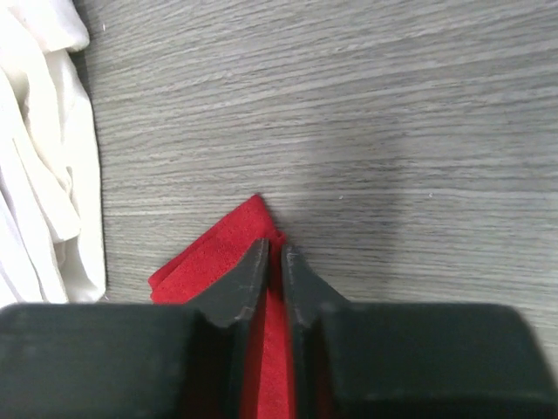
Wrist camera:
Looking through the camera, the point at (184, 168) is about 16.9cm away.
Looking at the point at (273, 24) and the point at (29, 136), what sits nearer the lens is the point at (273, 24).
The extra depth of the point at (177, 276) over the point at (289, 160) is 2.8cm.
